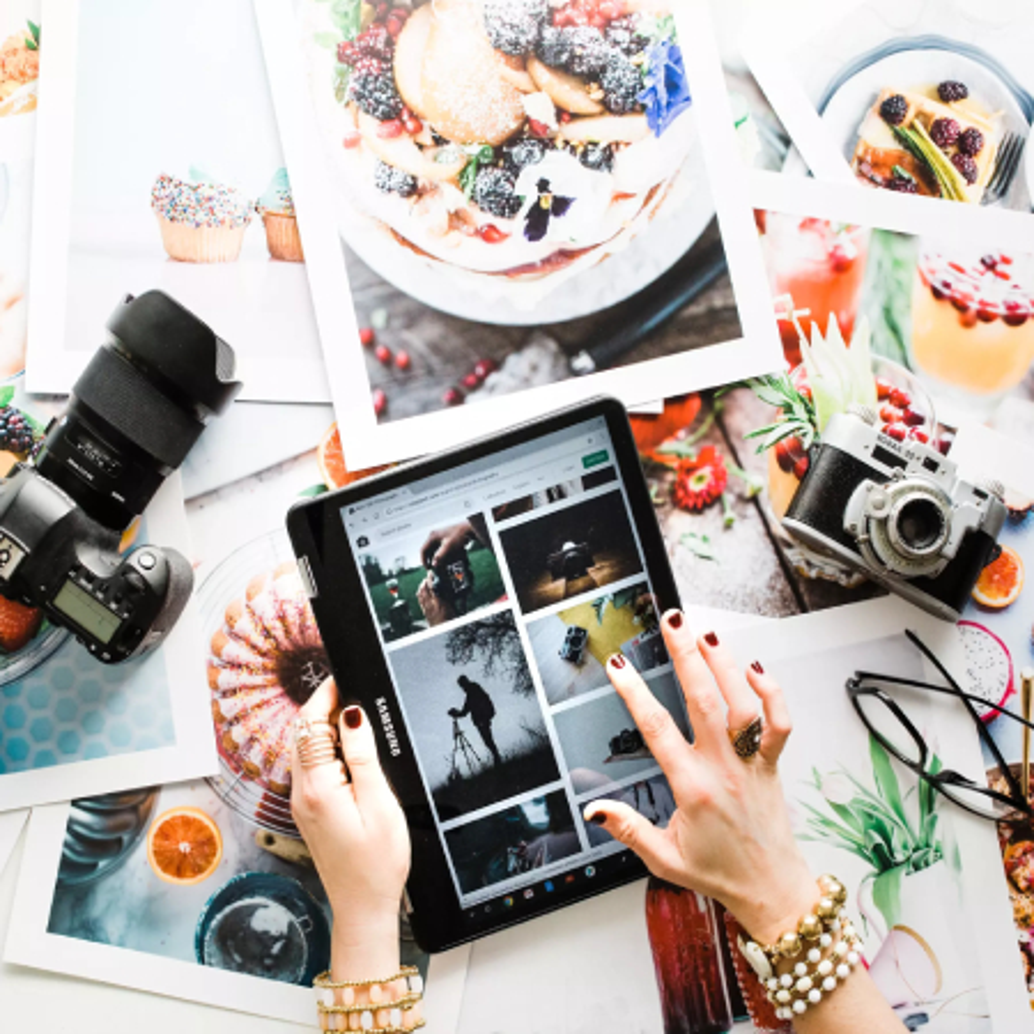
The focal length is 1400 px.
Tell me the distance from the camera to the camera lens @ (139, 407). [inches] Answer in a sentence.
Answer: From the viewpoint of this photo, the camera lens @ (139, 407) is 32.4 inches away.
How far away does the tablet @ (499, 656) sit from the point where this was shot (inches)? Answer in a sentence.
Answer: The scene depth at the tablet @ (499, 656) is 32.4 inches.
what depth is the printed photograph @ (194, 888) at
[inches] Answer in a sentence.
Answer: The printed photograph @ (194, 888) sits 34.4 inches from the camera.
